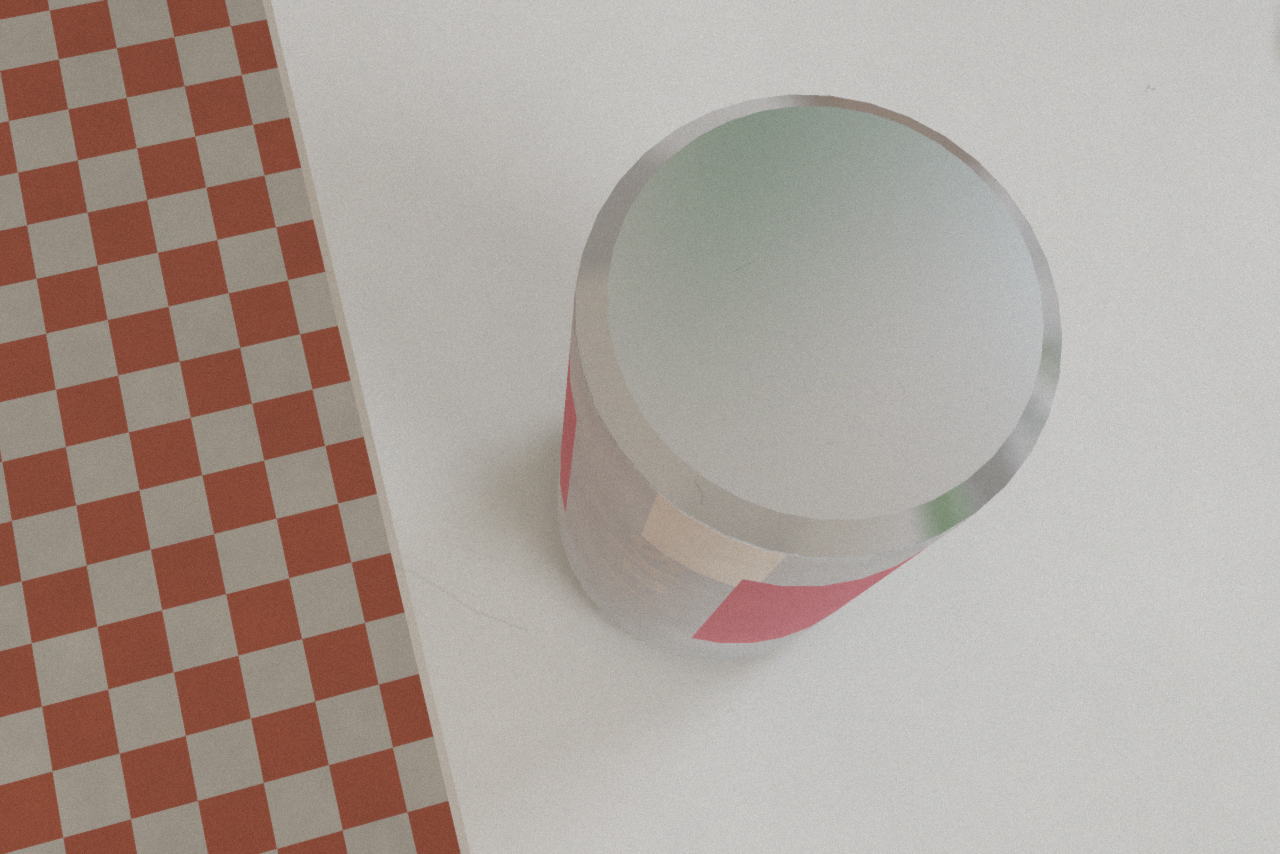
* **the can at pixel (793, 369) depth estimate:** 178 millimetres
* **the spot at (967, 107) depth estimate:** 330 millimetres
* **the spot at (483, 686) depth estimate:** 284 millimetres
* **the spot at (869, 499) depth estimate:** 174 millimetres
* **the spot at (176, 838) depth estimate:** 1071 millimetres
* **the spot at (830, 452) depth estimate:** 176 millimetres
